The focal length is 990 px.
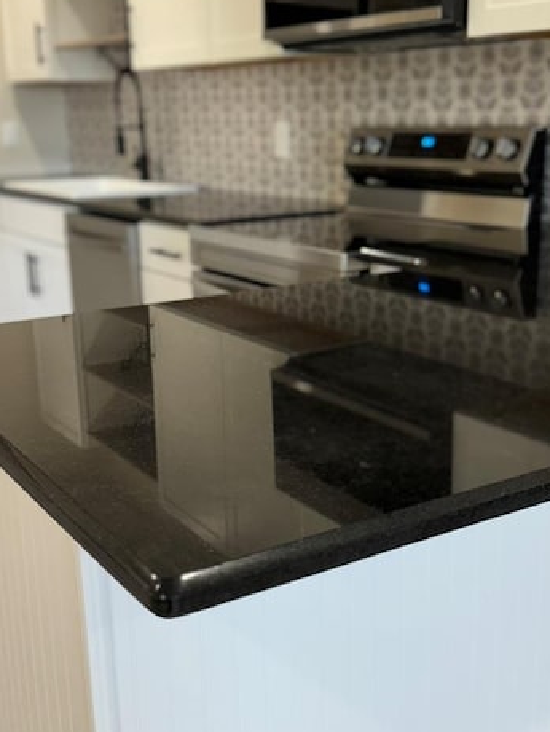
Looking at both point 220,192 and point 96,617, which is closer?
point 96,617

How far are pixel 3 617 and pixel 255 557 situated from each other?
0.60 m

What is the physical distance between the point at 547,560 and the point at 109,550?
2.00 ft

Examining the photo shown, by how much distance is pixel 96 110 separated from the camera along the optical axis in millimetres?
4762

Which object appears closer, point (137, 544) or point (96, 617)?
point (137, 544)

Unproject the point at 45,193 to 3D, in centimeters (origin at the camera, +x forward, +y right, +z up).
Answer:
(372, -86, 64)

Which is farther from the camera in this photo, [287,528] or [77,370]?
[77,370]

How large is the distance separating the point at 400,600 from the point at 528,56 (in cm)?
172

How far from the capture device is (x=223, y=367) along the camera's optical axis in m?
1.23

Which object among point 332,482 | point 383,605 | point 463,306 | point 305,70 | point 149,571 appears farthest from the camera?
point 305,70

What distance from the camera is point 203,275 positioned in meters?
2.78

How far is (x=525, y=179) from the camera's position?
2.31m

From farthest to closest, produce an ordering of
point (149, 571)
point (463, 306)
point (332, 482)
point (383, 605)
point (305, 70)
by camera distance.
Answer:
1. point (305, 70)
2. point (463, 306)
3. point (383, 605)
4. point (332, 482)
5. point (149, 571)

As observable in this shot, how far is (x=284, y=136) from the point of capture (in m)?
3.34

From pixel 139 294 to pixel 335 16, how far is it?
1.11m

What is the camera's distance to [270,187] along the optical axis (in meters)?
3.48

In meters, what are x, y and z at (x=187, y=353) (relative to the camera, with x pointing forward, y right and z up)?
(1.31, -0.12, 0.02)

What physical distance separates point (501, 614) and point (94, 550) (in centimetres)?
56

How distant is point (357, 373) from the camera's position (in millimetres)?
1184

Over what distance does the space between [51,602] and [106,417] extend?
194mm

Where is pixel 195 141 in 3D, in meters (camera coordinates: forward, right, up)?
(3.92, -0.31, 0.89)

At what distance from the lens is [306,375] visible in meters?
1.18

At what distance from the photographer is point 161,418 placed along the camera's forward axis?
102 centimetres
